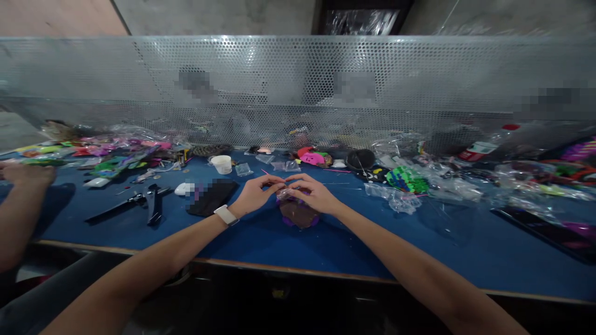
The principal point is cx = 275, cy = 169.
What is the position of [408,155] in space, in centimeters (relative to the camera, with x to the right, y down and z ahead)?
(61.2, -8.3, 66.5)

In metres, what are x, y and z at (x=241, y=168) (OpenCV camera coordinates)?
(-0.134, -0.002, 0.567)

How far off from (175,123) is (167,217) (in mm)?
918

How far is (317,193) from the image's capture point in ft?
1.073

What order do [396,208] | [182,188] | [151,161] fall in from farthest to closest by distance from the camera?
[151,161]
[182,188]
[396,208]

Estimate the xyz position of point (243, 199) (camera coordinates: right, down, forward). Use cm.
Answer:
(-7.5, 9.4, 33.5)

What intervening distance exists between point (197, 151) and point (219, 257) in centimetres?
55.2

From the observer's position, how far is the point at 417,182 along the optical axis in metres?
0.494

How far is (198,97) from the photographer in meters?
1.076

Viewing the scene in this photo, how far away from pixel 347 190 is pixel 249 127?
78.3cm

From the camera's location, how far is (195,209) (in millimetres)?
399

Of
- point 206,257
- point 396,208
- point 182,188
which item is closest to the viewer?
point 206,257

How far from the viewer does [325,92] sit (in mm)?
1192

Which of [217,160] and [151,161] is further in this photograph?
[151,161]

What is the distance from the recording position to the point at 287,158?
0.630 m

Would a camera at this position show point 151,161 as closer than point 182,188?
No

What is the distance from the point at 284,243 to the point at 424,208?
42.7cm

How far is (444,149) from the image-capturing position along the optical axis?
0.680 meters

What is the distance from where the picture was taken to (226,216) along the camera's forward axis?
12.21 inches

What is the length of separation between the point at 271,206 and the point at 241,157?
0.372 metres

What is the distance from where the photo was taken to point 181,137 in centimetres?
74.3

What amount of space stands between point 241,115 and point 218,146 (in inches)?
21.98
